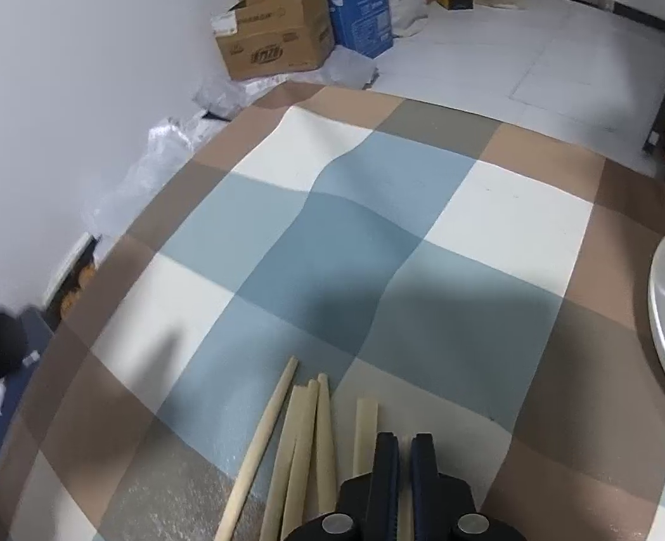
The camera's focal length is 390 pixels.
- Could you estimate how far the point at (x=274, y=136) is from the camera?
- roughly 23.5 cm
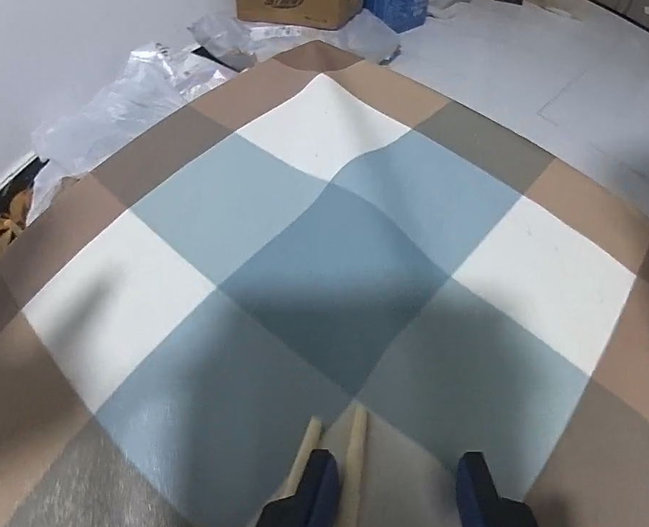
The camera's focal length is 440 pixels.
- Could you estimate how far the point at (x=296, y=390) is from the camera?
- roughly 13.4 cm
